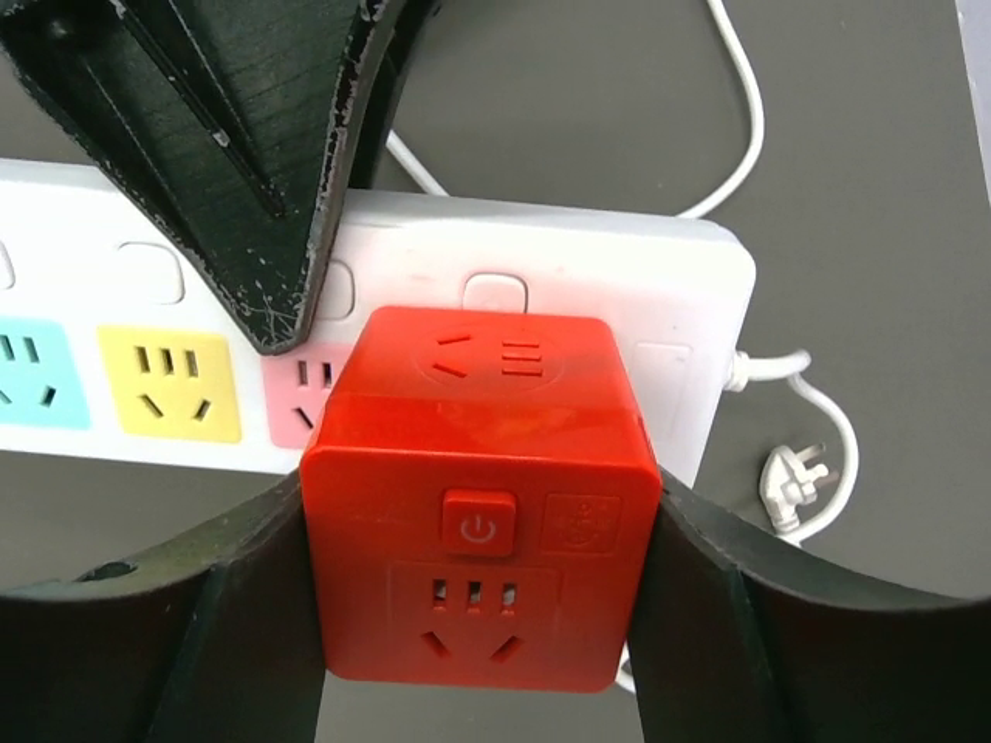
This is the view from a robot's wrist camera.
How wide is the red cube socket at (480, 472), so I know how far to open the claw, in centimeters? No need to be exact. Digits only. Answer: 6
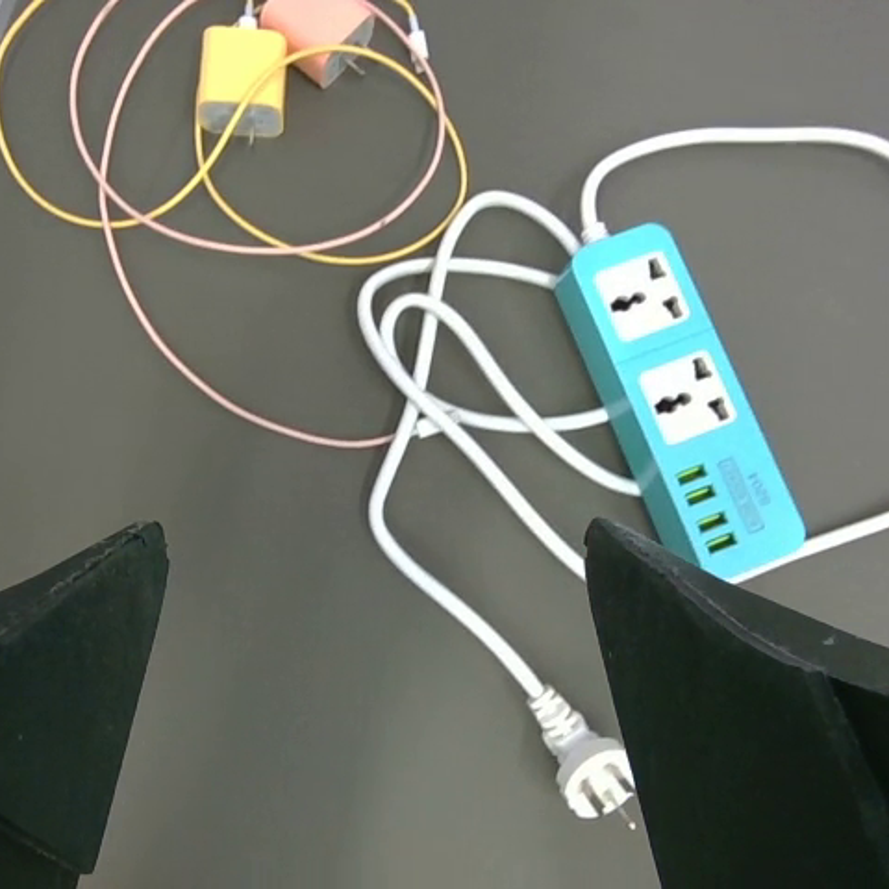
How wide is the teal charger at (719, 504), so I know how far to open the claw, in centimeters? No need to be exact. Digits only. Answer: 6
